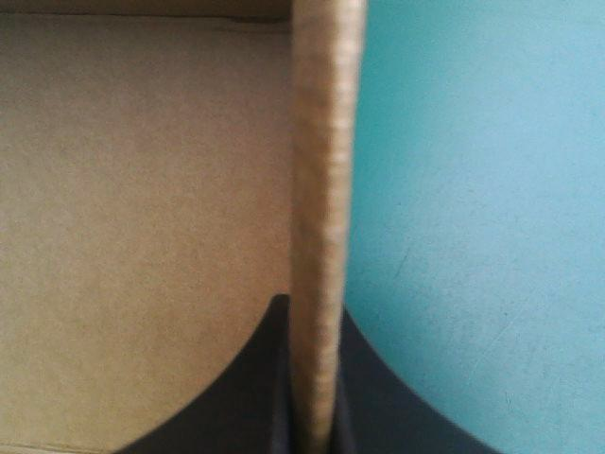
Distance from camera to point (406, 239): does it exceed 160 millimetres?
Yes
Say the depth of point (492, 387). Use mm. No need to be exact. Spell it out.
Three hundred nineteen millimetres
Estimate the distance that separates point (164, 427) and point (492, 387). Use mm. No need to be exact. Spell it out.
Three hundred nine millimetres
